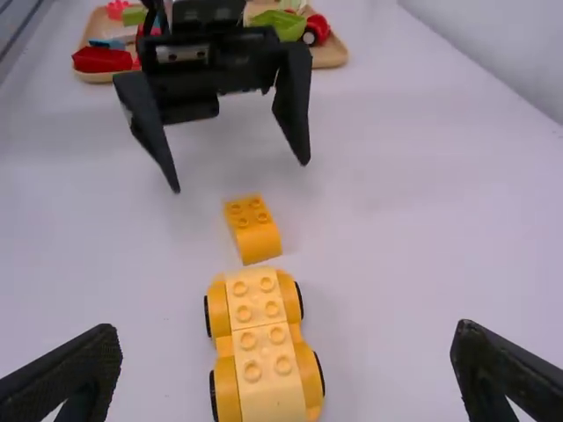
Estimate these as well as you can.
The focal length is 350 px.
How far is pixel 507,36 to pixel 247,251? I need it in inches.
20.4 in.
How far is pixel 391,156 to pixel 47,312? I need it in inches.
12.9 in.
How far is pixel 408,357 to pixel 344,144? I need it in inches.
8.9 in.
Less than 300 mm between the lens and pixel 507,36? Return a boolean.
False
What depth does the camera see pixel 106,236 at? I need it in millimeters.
276 mm.
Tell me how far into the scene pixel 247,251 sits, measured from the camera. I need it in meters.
0.259 m.
